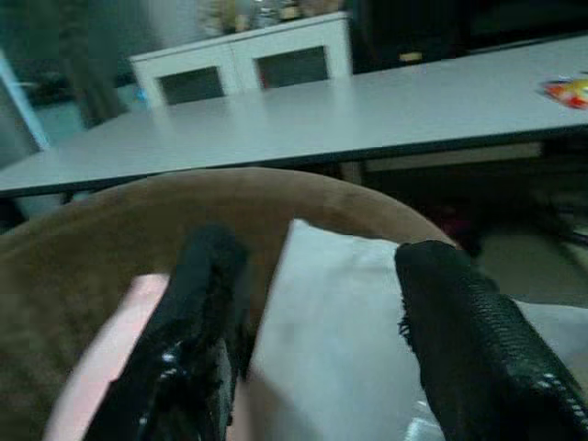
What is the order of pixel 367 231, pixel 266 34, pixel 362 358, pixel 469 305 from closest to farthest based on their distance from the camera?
pixel 469 305
pixel 362 358
pixel 367 231
pixel 266 34

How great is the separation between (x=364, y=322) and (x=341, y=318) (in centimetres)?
2.2

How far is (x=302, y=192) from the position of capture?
51.7cm

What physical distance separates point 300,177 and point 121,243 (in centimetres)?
27.9

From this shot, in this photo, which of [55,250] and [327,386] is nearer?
[327,386]

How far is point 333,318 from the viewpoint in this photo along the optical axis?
300mm

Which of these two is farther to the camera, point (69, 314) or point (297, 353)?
point (69, 314)

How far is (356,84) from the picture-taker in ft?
3.447

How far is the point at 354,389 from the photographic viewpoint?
263mm

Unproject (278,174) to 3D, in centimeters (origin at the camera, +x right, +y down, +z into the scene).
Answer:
(-2.4, -6.4, 55.7)

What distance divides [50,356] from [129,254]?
177mm

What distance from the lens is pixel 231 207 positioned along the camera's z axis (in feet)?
1.738

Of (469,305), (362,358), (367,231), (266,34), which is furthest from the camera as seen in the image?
(266,34)

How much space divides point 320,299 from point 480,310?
262mm

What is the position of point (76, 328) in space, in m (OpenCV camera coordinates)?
(-0.311, 0.159, 0.528)

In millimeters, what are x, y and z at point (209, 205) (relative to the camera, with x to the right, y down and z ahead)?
(-123, -17, 539)

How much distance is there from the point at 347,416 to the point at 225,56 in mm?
1221

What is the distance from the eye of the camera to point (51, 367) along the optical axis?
0.523 m

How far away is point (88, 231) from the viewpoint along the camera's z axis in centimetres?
54.9

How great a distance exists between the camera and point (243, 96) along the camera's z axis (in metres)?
1.191

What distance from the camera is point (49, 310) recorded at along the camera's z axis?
52.4cm

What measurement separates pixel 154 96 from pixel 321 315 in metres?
1.264

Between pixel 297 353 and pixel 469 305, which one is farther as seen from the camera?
pixel 297 353
